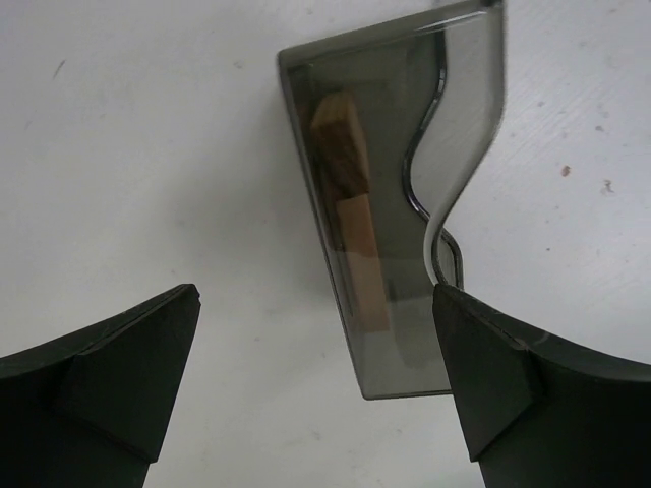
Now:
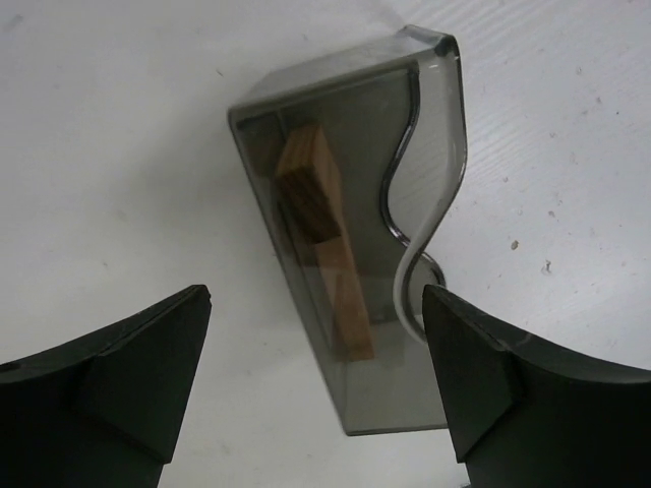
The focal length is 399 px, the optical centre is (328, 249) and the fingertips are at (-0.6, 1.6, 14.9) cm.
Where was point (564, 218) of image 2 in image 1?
[614, 129]
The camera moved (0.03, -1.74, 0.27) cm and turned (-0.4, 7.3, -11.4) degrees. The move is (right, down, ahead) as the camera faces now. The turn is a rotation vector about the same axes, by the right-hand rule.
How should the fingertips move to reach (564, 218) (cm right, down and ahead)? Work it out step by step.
In image 1: (614, 129)
Lens distortion: small
Without the rotation = (614, 129) rotated by (0.4, -7.3, 11.4) degrees = (560, 185)
Shift in y = 185 - 218 = -33 px
Pixels from centre = 185 - 249 = -64 px
Depth = (focal length × move down - pixels from centre × move ahead) / shift = (399 × (-1.74) - (-64) × 0.27) / (-33) = (-694.26 - (-17.28)) / (-33) = -676.98 / (-33) = 20.5 cm
Right of the camera = (x - centre x) × depth / focal length = (564 - 328) × 20.5 / 399 = 12.1 cm
Down from the camera = (y - centre y) × depth / focal length = (218 - 249) × 20.5 / 399 = -1.6 cm
Offset = (right, down, depth) - fingertips = (12.1, -1.6, 20.5) - (-0.6, 1.6, 14.9) = (12.7, -3.2, 5.6) cm
If I closed now, would that point be between the fingertips? no
